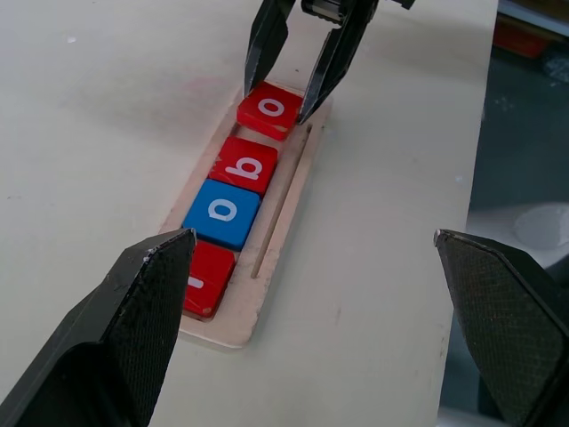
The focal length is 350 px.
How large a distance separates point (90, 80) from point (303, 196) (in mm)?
154

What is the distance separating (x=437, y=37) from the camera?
0.290m

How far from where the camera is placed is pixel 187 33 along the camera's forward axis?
253 mm

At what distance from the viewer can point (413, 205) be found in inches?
7.96

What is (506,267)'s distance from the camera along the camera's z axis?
0.072 meters

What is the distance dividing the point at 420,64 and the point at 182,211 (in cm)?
21.4

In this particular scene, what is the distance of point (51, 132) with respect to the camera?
0.646ft

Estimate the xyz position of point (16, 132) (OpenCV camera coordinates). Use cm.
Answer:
(-15.0, -4.6, 19.4)

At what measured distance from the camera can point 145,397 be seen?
0.227ft

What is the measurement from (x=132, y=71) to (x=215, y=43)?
63 millimetres

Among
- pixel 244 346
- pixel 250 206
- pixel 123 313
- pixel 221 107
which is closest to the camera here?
pixel 123 313

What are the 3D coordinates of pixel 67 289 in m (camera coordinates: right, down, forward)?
(-0.098, 0.034, 0.157)

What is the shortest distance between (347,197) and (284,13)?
0.111 meters

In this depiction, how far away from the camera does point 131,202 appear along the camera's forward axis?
18.3 cm

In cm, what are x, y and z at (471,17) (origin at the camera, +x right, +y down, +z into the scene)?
(16.9, -17.9, 31.3)

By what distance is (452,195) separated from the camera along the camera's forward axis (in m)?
0.210

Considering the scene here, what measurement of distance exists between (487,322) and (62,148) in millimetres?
213

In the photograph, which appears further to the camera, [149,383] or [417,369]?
[417,369]

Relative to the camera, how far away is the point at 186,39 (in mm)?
250

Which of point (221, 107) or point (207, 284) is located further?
point (221, 107)

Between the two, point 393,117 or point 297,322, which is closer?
point 297,322

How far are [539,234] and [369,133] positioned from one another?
245 mm

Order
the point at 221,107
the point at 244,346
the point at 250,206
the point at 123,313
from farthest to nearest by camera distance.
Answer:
1. the point at 221,107
2. the point at 250,206
3. the point at 244,346
4. the point at 123,313
